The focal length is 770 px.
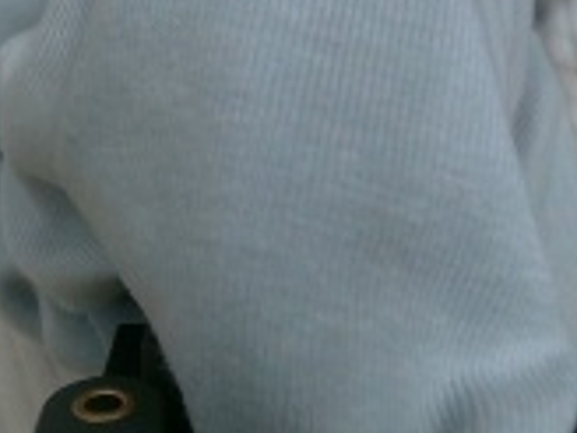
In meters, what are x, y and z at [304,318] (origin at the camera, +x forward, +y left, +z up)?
(0.068, -0.001, -0.009)

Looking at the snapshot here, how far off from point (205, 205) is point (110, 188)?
11 millimetres

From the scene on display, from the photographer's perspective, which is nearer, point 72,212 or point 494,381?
point 494,381

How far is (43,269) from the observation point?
3.83 inches

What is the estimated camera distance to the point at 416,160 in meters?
0.07

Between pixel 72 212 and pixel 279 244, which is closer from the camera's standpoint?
pixel 279 244

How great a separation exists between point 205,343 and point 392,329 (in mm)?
17

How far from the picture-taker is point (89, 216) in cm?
8.0

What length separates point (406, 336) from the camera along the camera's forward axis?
6.9 centimetres

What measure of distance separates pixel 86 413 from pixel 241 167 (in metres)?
0.03

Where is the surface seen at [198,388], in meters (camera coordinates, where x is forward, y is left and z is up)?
(0.071, 0.009, -0.016)

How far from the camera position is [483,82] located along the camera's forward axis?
7.4 cm

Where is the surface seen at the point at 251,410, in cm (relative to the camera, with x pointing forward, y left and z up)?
(6.9, 0.3, -1.8)

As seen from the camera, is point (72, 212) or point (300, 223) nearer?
point (300, 223)

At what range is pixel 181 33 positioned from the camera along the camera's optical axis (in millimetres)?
71

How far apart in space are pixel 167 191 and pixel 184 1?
0.02 metres

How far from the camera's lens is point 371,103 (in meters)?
0.07

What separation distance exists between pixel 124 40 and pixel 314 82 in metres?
0.02

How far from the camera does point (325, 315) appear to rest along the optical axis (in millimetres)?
69

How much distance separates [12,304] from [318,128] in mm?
84

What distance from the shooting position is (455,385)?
2.69 inches
